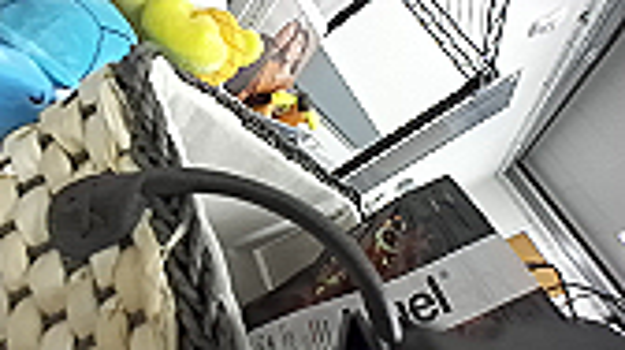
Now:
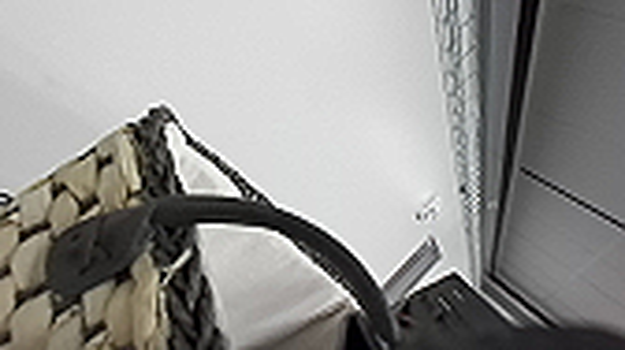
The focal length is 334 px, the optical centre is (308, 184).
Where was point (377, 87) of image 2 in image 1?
out of view
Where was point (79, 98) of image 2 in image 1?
out of view
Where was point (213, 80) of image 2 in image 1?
out of view
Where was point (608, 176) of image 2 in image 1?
out of view
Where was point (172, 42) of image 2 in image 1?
out of view
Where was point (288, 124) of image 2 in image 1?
out of view
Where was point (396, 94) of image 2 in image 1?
out of view
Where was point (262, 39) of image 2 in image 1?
out of view
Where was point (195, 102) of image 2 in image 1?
out of view
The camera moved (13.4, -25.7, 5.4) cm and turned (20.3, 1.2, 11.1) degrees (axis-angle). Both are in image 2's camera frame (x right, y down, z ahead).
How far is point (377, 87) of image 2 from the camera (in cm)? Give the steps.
In image 1: out of view, so can't triangulate
Estimated depth ≈ 77.9 cm
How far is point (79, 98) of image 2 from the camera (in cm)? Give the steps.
In image 1: out of view, so can't triangulate
Estimated depth ≈ 43.5 cm
